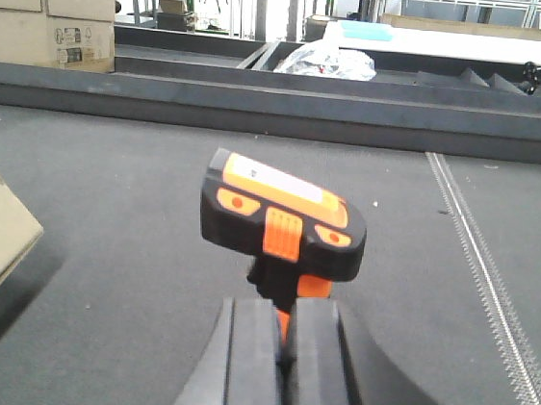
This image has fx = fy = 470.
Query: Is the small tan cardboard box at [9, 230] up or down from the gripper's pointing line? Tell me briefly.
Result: Shift down.
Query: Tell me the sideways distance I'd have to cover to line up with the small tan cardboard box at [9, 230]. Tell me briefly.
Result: It comes to 8.7 inches to the left.
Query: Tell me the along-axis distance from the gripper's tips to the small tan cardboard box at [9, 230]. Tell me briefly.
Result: That'd be 10.2 inches.
